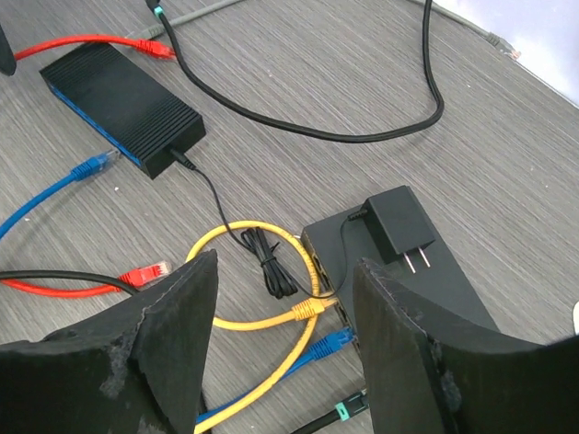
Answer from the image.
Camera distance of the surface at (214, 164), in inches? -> 14.1 in
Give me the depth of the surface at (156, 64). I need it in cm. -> 39.8 cm
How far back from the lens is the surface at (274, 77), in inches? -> 15.9 in
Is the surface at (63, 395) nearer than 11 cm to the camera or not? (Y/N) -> Y
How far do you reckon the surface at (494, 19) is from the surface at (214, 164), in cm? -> 35.9 cm
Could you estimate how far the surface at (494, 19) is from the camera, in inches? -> 17.6 in
